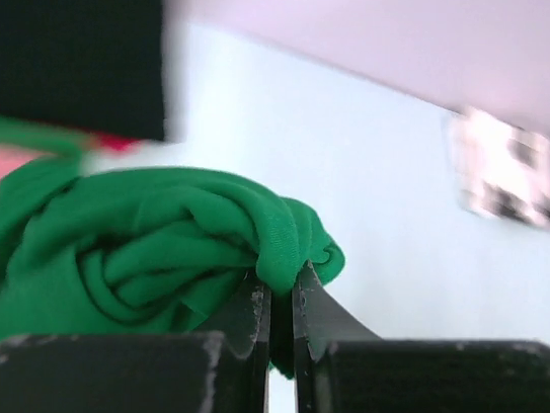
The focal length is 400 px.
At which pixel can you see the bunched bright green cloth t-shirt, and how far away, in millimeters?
[153,246], 130 millimeters

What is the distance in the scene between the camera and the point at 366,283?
610mm

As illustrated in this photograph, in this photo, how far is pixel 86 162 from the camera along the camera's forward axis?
51.1 cm

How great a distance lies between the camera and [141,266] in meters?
0.13

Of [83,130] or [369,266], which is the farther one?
[369,266]

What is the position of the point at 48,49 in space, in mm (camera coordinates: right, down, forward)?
(-289, -201, 517)

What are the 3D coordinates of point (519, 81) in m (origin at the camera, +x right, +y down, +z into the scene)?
(0.468, -0.240, 0.743)

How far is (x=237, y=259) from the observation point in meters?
0.13

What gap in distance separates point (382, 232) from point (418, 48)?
1.051ft

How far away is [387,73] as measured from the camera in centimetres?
73.6

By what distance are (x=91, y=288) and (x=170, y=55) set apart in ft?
1.72

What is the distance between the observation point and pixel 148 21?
0.56m

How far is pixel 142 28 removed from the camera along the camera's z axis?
0.56 m

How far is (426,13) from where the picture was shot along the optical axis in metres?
0.60

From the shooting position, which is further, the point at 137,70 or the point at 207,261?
the point at 137,70

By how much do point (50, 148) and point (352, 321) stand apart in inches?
19.31

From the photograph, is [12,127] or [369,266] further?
[369,266]

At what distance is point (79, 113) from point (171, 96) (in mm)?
126
